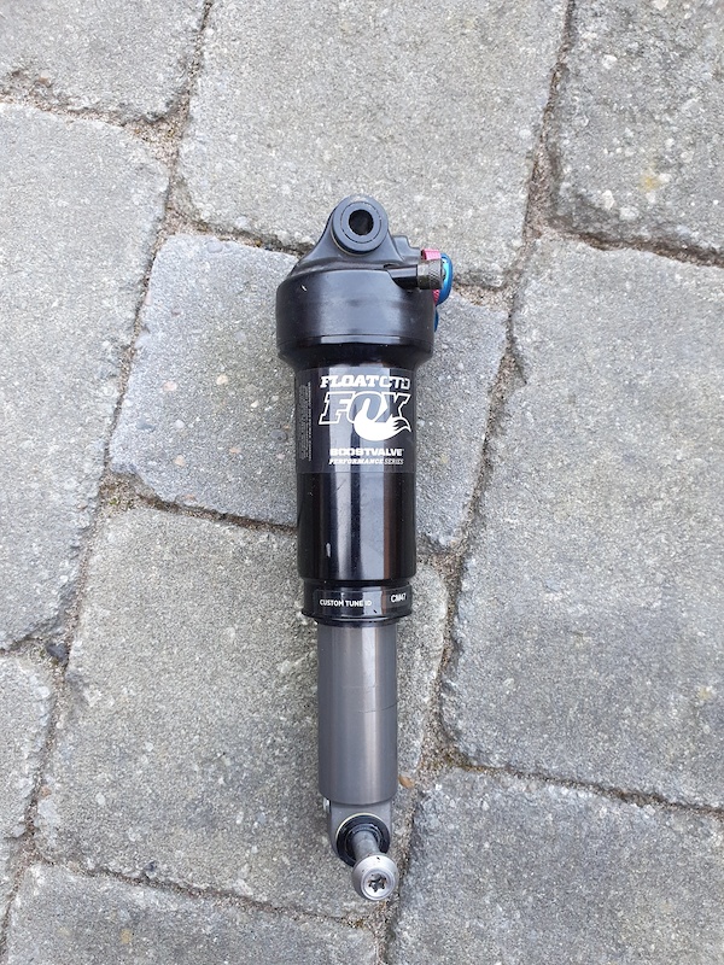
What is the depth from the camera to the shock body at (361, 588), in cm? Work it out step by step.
Edge pixels: (383, 207), (330, 832)
True size across the view ≈ 20.6 cm
Size in pixels = √((383 - 330)² + (832 - 207)²) = 627 px
Focal length ≈ 720 px
Distance from the camera = focal length · true size / size in pixels = 720 · 20.6 / 627 = 23.7 cm
